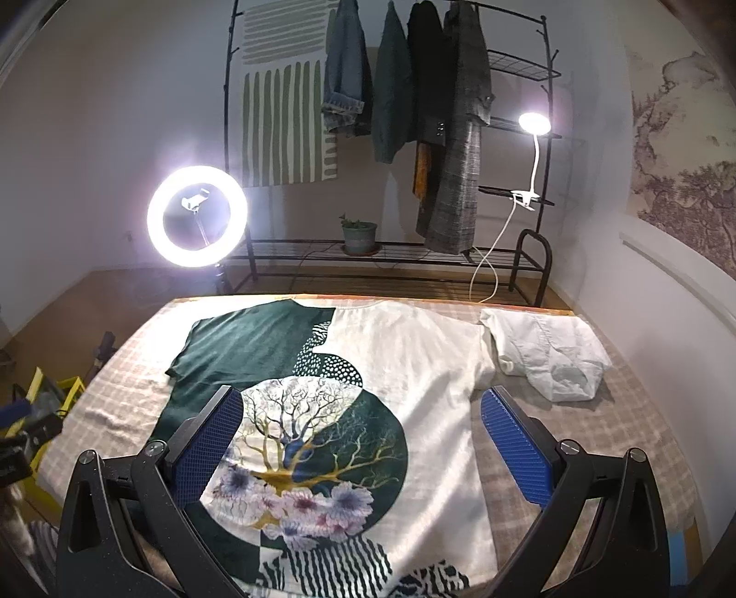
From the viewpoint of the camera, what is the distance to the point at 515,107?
3.509 ft

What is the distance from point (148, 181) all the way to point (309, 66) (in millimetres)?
1279

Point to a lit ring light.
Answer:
(198, 215)

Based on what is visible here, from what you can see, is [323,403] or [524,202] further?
[524,202]

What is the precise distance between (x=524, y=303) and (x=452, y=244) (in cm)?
62.8

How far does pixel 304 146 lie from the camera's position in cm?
97.9

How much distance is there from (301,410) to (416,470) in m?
0.18

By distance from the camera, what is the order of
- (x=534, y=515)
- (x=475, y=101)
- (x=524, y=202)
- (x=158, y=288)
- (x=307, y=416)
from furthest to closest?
(x=158, y=288), (x=524, y=202), (x=475, y=101), (x=307, y=416), (x=534, y=515)

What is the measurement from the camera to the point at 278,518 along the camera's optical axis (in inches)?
9.39

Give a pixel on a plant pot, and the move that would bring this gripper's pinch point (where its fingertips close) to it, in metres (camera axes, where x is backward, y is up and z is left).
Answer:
(359, 234), offset (-1.000, 0.332, 0.007)

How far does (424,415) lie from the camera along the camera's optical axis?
369 millimetres

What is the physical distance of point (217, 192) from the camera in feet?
1.93

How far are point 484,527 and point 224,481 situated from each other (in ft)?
1.01

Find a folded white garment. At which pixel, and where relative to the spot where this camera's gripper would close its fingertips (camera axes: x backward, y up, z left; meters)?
(547,349), offset (-0.302, -0.040, -0.339)

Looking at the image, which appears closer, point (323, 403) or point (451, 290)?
point (323, 403)

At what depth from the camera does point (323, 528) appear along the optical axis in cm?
23.3

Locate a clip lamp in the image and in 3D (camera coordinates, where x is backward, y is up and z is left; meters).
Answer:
(533, 123), at (-0.653, 0.602, -0.568)

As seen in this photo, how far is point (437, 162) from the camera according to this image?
88.8cm

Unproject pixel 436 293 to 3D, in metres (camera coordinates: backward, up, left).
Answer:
(-1.330, 0.066, -0.363)

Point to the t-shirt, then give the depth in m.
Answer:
(414,359), 0.470 m

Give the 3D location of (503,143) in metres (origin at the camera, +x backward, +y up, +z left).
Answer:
(-1.182, 0.874, -0.763)

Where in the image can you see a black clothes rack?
[545,92]

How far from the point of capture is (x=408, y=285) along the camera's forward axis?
4.562ft
